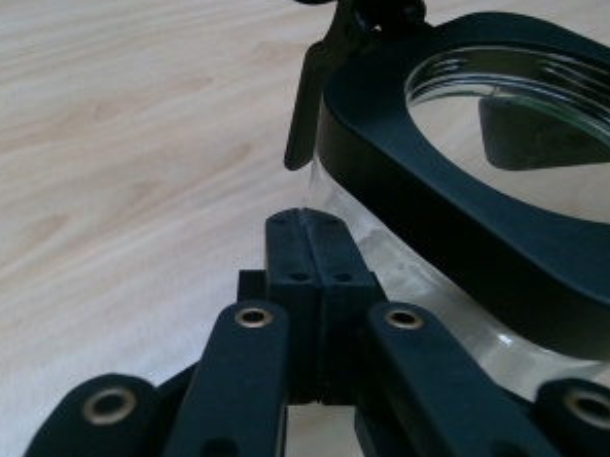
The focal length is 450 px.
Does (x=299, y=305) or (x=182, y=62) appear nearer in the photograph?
(x=299, y=305)

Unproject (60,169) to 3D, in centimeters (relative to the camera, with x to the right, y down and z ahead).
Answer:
(-10.4, -2.5, 18.1)

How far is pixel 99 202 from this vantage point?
17.2 cm

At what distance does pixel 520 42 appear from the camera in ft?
0.351

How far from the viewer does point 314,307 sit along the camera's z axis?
0.080 m

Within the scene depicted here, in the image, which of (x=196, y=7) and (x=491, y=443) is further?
(x=196, y=7)

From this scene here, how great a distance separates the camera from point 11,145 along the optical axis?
0.187m

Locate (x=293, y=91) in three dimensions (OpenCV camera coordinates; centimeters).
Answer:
(-0.6, -7.2, 23.4)

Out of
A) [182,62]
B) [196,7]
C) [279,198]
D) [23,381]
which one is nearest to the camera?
[23,381]

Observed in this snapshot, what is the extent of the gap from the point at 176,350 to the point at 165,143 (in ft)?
0.333

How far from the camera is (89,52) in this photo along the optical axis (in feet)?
0.794

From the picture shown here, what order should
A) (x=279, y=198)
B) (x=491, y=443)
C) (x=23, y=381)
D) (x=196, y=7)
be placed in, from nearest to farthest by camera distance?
(x=491, y=443) < (x=23, y=381) < (x=279, y=198) < (x=196, y=7)

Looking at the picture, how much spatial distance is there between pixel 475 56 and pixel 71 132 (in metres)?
0.172

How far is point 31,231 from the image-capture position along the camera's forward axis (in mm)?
159

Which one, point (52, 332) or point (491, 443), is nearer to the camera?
point (491, 443)

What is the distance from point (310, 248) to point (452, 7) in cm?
29.7

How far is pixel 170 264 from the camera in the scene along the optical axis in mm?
157

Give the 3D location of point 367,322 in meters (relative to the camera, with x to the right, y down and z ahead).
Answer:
(0.010, 0.015, 0.073)

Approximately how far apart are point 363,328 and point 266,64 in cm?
20.7

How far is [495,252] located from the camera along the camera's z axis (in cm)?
7.0

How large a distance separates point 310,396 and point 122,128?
0.552 feet

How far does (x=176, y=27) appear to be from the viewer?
0.267 meters

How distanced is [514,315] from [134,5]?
0.990ft
